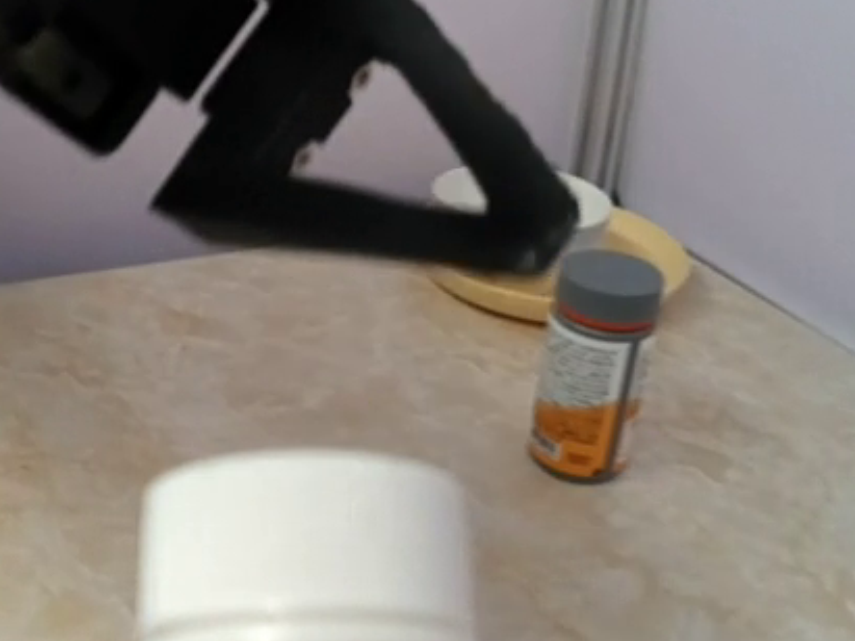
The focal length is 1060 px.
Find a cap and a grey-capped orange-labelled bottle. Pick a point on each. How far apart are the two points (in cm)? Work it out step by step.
Cap: pixel (281, 531), depth ≈ 7.7 cm
Grey-capped orange-labelled bottle: pixel (608, 292), depth ≈ 47.9 cm
Offset in the image plane ≈ 14.7 cm
Depth offset = 47.9 − 7.7 = 40.2 cm
Straight-line distance = √(offset in the image plane² + depth offset²) = √(14.7² + 40.2²) = 42.8 cm
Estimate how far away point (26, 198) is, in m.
0.73
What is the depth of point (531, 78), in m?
0.88
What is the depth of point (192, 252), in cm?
80.5
